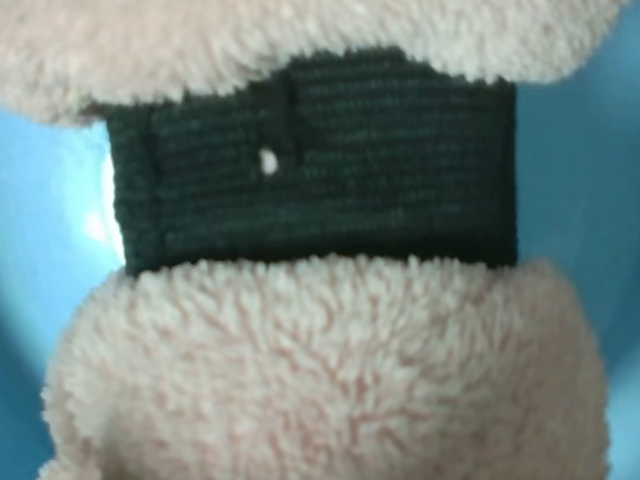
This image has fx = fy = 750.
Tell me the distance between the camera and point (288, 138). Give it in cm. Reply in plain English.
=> The estimated depth of point (288, 138) from the camera is 7.4 cm.
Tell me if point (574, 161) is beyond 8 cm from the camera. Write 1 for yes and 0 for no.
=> 1
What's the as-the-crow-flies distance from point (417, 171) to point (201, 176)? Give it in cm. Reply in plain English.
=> Taking depth into account, point (417, 171) and point (201, 176) are 2.1 cm apart.
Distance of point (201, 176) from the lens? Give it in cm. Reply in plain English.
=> From where the picture was taken, point (201, 176) is about 7.4 cm away.
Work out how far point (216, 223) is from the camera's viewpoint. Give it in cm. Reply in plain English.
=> The camera depth at point (216, 223) is 7.4 cm.
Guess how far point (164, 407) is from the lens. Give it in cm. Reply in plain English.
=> Judging by eye, point (164, 407) is 7.1 cm from the camera.
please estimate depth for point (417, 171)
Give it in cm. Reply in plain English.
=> In camera coordinates, point (417, 171) has a depth of 7.5 cm.
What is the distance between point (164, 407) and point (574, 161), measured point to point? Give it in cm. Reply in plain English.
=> The real-world distance between point (164, 407) and point (574, 161) is approximately 14.7 cm.
